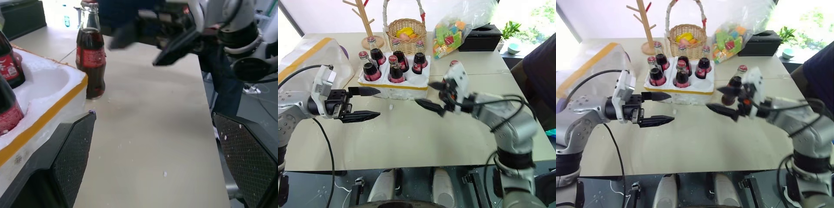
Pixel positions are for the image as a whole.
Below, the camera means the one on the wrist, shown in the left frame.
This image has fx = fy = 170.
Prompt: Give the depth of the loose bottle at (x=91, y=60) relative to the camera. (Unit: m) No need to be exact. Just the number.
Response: 0.30

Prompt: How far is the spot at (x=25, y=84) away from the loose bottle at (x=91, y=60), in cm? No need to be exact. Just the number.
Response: 11

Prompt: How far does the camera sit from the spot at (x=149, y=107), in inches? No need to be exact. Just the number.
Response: 14

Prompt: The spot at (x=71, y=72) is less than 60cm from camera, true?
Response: Yes.

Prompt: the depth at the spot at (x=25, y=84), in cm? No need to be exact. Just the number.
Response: 24

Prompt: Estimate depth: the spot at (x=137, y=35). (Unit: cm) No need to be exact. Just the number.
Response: 29

